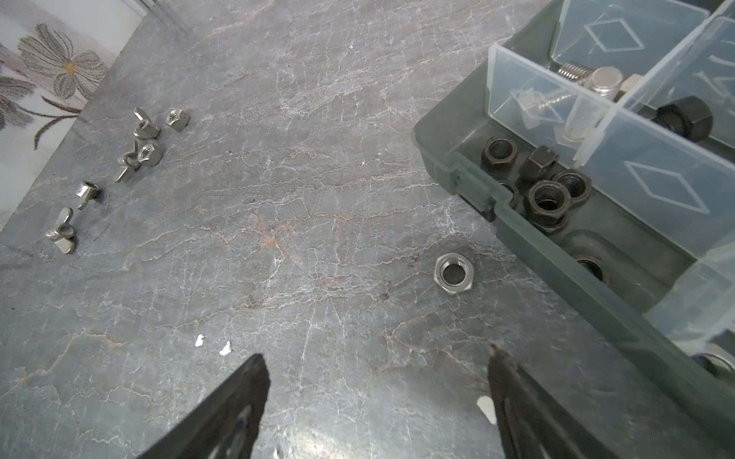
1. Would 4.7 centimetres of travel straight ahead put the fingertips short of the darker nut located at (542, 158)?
yep
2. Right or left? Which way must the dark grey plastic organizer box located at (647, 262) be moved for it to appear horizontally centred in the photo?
left
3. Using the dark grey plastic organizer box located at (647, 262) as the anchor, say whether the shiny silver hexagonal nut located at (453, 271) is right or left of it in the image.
left
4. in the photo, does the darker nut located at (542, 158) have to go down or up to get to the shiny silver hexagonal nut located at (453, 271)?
down
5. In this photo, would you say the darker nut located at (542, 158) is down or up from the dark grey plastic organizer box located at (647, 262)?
up
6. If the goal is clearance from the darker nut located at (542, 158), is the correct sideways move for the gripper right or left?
left
